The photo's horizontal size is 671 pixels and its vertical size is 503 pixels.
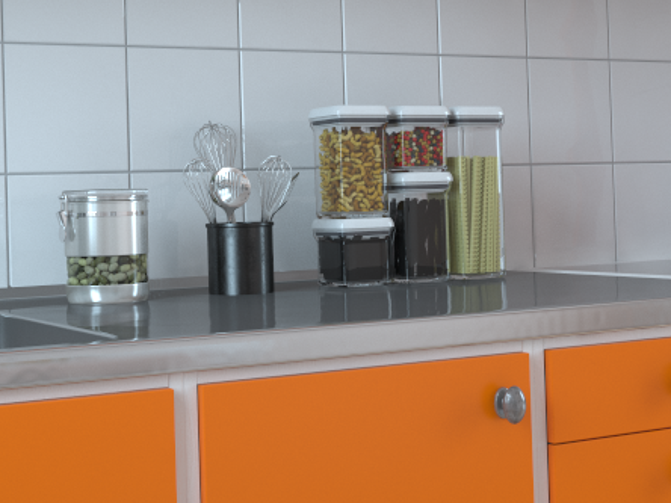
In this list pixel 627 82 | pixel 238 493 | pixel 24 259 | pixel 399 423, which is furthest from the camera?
pixel 627 82

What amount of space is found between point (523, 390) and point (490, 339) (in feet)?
0.24

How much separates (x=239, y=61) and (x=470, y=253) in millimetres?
460

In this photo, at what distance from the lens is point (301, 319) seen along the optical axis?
4.70 feet

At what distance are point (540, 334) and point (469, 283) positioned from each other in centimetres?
44

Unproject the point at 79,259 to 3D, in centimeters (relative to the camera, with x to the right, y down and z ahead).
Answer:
(-33, 1, 173)

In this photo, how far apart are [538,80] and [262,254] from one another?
0.75 metres

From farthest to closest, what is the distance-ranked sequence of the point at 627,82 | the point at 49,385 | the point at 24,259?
the point at 627,82 > the point at 24,259 > the point at 49,385

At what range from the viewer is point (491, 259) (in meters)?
2.04

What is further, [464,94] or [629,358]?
[464,94]

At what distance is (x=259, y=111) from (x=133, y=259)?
0.42 m

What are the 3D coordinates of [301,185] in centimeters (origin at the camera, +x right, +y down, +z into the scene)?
(-5, -11, 211)

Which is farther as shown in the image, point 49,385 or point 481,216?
point 481,216

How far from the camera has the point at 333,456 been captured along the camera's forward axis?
137 centimetres

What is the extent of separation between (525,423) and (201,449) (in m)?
0.39

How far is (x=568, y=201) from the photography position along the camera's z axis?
2.39 m

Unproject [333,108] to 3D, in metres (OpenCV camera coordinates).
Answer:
(0.00, -0.21, 1.91)

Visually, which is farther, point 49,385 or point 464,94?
point 464,94

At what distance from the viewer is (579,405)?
1.53 metres

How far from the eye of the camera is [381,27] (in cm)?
218

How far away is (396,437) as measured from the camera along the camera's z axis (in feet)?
4.62

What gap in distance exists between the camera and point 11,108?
1.87 metres

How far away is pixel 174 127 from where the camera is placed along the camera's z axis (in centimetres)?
200
